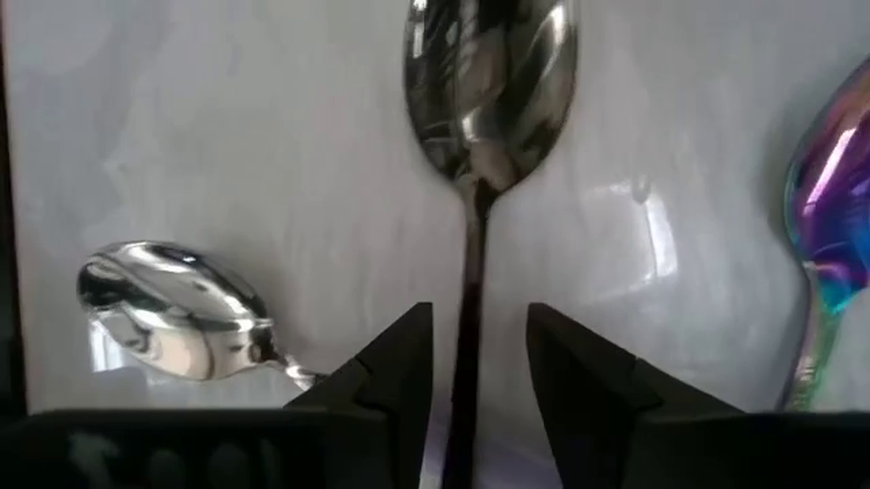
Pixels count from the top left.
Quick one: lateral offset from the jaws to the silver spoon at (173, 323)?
78mm left
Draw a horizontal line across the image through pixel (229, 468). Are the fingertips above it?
yes
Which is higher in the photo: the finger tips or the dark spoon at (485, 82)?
the dark spoon at (485, 82)
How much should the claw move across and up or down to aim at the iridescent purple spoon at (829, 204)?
73mm right, 31mm up
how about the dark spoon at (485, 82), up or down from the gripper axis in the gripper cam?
up
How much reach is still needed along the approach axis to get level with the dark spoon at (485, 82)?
15mm
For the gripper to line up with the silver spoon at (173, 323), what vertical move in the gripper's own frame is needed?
1mm down
